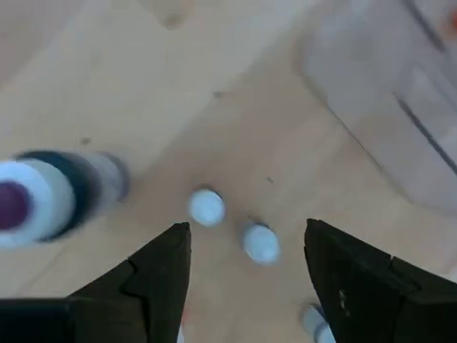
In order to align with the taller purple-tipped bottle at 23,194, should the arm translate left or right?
Left.
